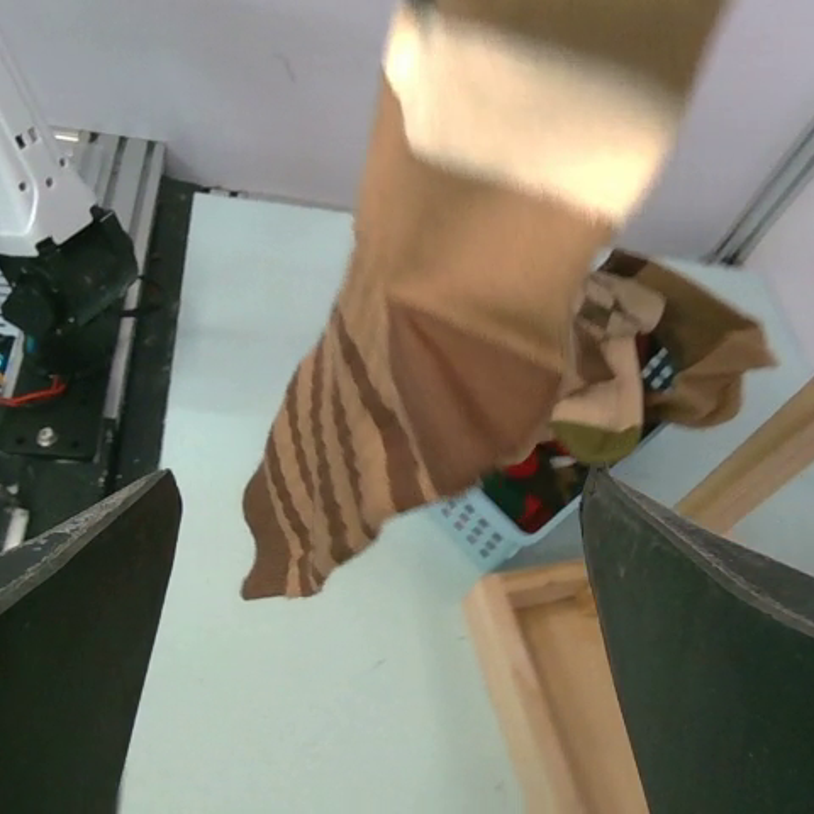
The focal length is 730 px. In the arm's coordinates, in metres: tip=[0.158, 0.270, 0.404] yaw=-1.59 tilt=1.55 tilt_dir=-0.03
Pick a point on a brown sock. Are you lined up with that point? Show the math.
Brown sock: at (423, 394)
Going straight down, the gripper lands at: (230, 809)
Offset right in the image ≈ 0.007 m
Offset up in the image ≈ 0.016 m
Image right, in the arm's axes = (cos(yaw), sin(yaw)) = (cos(-1.59), sin(-1.59)) = (-0.019, -1.000)
Image up, in the arm's axes = (-sin(yaw), cos(yaw)) = (1.000, -0.019)
Move = offset right · image right + offset up · image up = 0.007 · (-0.019, -1.000) + 0.016 · (1.000, -0.019) = (0.016, -0.007) m
New position = tip + move = (0.158, 0.270) + (0.016, -0.007) = (0.174, 0.263) m
Length of the move = √(0.016² + (-0.007)²) = 0.017 m
Lined up (within 0.02 m)? 0.017 < 0.02, so yes
